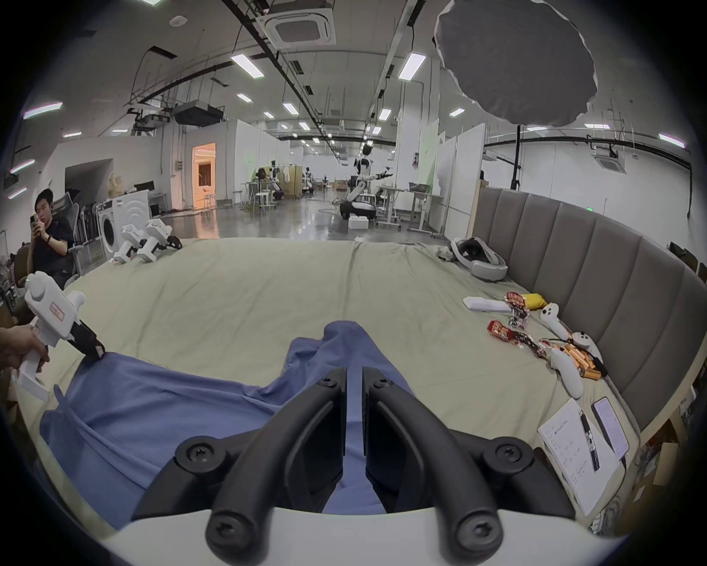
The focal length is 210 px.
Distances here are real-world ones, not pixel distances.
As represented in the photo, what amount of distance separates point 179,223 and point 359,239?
4738mm

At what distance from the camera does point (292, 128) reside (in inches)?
233.75

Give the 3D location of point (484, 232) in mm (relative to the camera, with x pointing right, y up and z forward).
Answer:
(617, 239, 848)

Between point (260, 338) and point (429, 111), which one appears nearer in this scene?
point (260, 338)

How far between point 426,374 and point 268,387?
24.3 cm

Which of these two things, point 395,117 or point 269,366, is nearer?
point 269,366

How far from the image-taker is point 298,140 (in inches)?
237.26

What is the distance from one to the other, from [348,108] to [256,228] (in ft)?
19.441

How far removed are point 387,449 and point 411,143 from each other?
21.239 ft

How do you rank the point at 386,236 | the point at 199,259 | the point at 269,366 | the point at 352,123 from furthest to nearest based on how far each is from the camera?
the point at 352,123 > the point at 386,236 > the point at 199,259 > the point at 269,366

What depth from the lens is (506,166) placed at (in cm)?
592.2

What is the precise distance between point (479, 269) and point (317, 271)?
1.808 feet

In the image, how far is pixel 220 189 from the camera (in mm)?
5667

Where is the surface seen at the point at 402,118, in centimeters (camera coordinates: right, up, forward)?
(139.3, 466.6, 465.4)

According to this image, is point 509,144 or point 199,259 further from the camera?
point 509,144

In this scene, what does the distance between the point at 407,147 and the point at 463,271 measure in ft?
18.906

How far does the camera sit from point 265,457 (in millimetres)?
43

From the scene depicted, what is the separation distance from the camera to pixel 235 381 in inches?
10.15

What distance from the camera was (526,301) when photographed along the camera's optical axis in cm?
49.4

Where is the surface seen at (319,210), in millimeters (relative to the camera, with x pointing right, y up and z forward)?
(-830, 1794, 4928)

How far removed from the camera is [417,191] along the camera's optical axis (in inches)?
135.80

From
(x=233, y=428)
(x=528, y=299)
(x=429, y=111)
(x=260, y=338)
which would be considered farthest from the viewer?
(x=429, y=111)

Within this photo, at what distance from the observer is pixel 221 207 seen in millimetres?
5635
